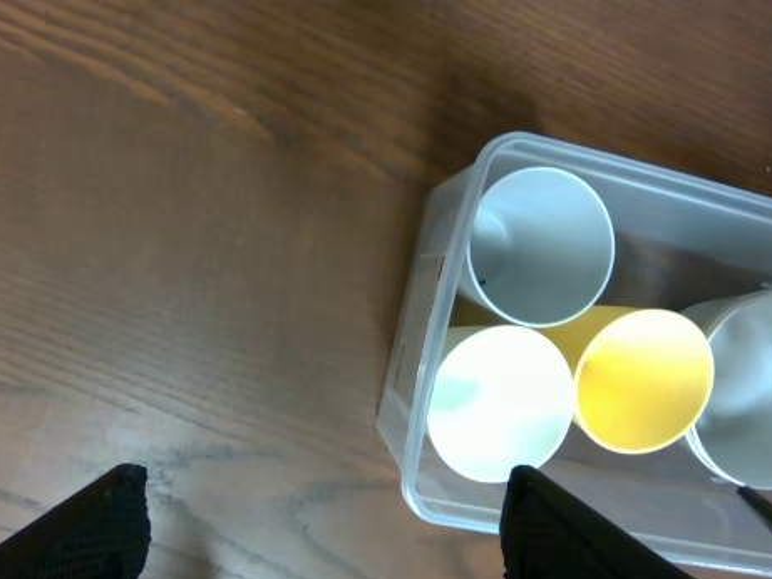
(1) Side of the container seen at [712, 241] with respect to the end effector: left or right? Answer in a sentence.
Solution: To bring the tool in line with the container seen at [712, 241], nudge it right.
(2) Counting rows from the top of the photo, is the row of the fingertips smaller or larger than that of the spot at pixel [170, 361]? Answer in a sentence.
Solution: The row number is larger for the fingertips.
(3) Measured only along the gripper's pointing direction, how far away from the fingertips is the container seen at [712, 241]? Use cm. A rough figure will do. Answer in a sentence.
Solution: For the fingertips to be even with the container seen at [712, 241], the arm must advance 25 cm.
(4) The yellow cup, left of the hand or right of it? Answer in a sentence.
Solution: Measured against the claw, the yellow cup lies right.
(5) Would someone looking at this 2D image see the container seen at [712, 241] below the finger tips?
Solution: No.
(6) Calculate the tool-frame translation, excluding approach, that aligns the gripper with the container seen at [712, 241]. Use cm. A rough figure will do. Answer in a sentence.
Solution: The sideways and vertical offset from the gripper's axis to the container seen at [712, 241] is 25 cm right and 4 cm down.
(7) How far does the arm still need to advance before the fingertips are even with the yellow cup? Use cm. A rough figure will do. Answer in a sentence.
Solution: Counting only the direction the gripper points, the yellow cup is ahead of the jaw tips by 17 cm.
